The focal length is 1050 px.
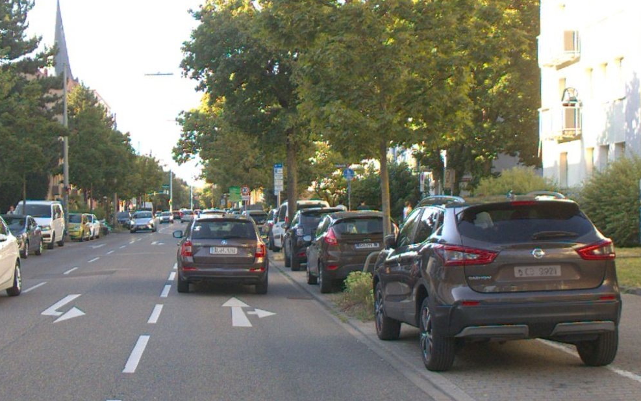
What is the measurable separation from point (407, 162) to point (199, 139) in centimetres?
2332

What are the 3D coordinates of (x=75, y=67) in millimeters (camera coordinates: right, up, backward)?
(-12713, 6576, -53723)

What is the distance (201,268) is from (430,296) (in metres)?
8.99

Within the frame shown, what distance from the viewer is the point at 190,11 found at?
33945mm

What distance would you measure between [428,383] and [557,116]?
32265 millimetres

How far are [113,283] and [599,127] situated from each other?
22.1 m

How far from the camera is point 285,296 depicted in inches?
761

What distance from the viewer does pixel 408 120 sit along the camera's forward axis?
1783 centimetres

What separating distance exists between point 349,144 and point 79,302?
504 centimetres

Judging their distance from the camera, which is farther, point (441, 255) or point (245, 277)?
point (245, 277)

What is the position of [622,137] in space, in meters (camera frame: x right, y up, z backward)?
(10.02, 2.00, -36.02)

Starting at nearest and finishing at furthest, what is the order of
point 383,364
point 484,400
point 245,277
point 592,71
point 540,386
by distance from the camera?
point 484,400 < point 540,386 < point 383,364 < point 245,277 < point 592,71

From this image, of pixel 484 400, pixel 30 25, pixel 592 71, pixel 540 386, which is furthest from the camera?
pixel 30 25

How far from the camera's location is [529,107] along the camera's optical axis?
158 ft

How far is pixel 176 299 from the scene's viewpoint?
718 inches

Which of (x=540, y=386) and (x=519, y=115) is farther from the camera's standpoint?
(x=519, y=115)

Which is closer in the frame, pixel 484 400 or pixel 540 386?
pixel 484 400

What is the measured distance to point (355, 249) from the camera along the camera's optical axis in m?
19.4

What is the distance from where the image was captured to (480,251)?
9.64 m

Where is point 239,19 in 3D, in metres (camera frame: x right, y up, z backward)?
(-2.36, 4.99, -30.39)

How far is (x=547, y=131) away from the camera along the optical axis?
41.7 metres

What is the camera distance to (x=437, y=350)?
9872 millimetres

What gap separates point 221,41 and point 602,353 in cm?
2403
